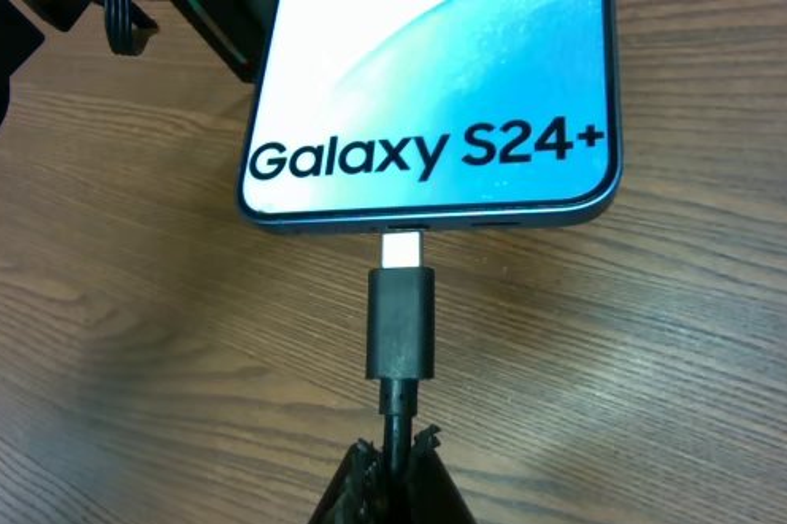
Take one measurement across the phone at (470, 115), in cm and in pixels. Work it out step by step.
True size ≈ 7.2 cm
Edge pixels: (251, 115), (619, 115)
Apparent size = 619 − 251 = 368 px
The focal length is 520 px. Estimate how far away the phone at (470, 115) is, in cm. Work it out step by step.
Depth = focal length × true size ÷ apparent size = 520 × 7.2 ÷ 368 = 10.2 cm
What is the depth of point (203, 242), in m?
0.37
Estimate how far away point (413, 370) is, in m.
0.09
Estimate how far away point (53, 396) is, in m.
0.38
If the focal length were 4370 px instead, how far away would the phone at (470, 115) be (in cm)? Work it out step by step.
Depth = focal length × true size ÷ apparent size = 4370 × 7.2 ÷ 368 = 85.5 cm
